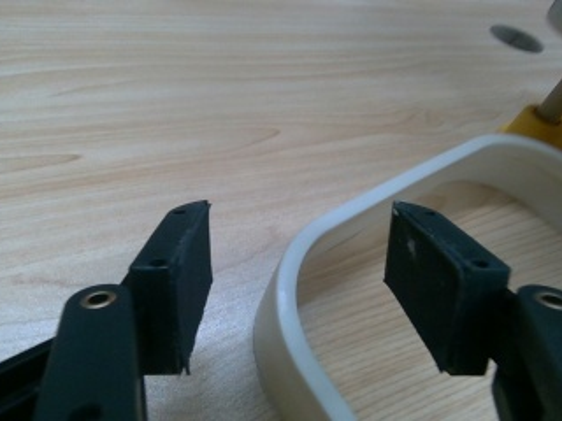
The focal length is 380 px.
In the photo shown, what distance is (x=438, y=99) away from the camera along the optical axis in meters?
0.260

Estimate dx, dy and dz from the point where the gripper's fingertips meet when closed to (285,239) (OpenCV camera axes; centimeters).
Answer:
(-0.2, 0.5, 4.8)

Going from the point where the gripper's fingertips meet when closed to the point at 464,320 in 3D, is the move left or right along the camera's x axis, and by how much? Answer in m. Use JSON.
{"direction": "right", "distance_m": 0.031}

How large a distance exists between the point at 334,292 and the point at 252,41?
0.188 m

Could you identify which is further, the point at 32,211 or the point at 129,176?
the point at 129,176

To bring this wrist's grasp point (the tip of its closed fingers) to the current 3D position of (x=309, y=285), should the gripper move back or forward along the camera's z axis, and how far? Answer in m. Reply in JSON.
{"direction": "forward", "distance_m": 0.037}

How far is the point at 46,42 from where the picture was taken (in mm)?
212

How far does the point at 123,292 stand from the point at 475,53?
1.129 feet

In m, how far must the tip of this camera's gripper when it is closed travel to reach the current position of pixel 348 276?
0.053

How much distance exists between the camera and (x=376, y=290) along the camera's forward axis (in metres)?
0.156

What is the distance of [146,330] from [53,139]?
0.135 metres

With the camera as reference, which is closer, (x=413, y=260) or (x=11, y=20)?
(x=413, y=260)

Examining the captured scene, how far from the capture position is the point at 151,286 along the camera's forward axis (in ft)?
0.232

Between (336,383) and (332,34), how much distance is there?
0.826 ft

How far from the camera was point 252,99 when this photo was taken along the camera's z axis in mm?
218

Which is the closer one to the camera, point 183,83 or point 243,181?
point 243,181

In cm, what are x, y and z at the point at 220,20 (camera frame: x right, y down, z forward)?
(-4.4, -13.6, 27.0)

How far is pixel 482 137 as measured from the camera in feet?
0.589

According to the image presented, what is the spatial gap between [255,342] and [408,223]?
0.067 meters

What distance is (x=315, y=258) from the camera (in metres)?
0.159

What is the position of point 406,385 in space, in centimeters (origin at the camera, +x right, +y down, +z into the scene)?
(4.3, 6.1, 13.4)

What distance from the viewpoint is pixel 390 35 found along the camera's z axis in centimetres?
30.9

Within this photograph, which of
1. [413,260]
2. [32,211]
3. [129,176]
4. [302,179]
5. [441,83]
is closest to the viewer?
[413,260]

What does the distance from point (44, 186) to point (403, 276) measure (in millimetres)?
142

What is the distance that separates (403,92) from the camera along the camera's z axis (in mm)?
257

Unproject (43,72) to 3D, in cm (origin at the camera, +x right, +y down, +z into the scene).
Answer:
(-12.6, -7.3, 19.5)

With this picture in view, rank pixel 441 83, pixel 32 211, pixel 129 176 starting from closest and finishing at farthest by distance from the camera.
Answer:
1. pixel 32 211
2. pixel 129 176
3. pixel 441 83
